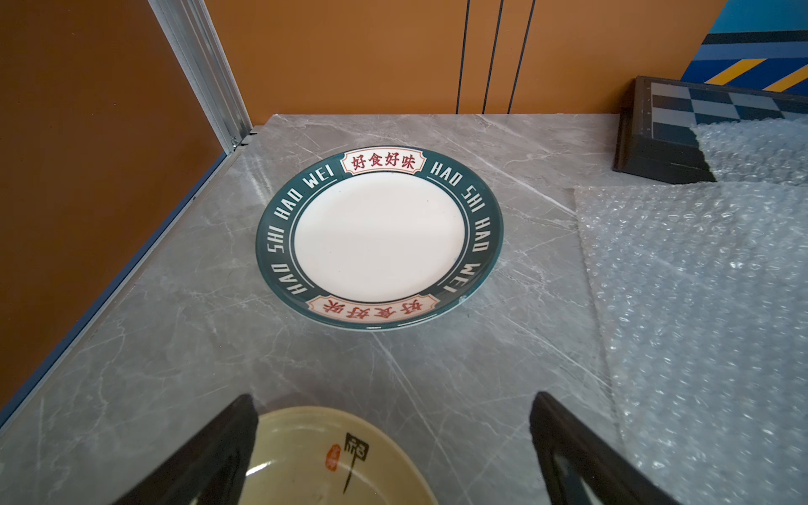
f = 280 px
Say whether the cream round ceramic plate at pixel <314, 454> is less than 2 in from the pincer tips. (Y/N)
N
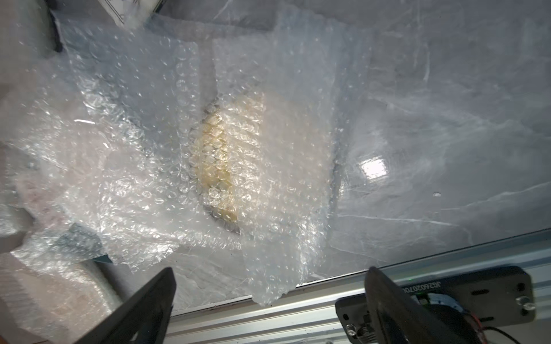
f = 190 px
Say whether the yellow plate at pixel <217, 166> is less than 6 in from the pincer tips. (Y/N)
Y
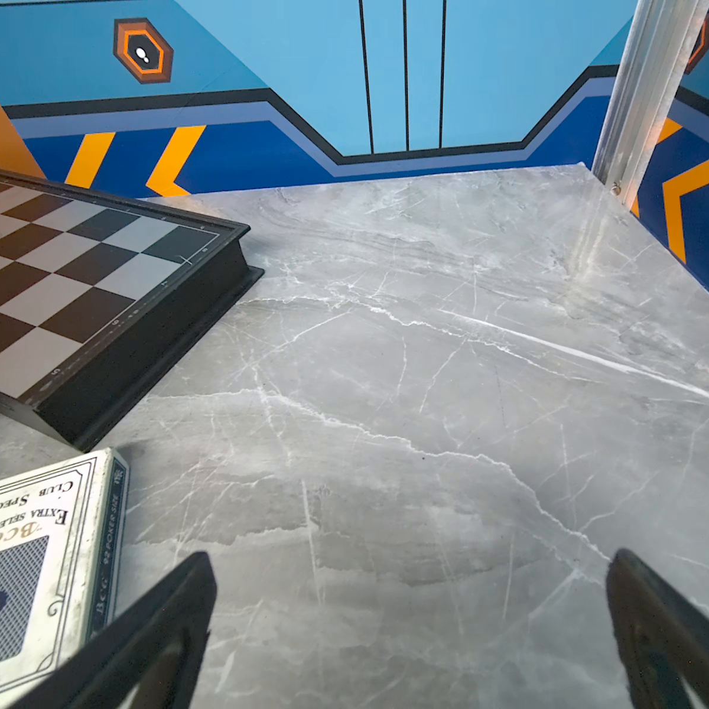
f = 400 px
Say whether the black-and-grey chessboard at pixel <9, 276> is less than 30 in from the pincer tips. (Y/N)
Y
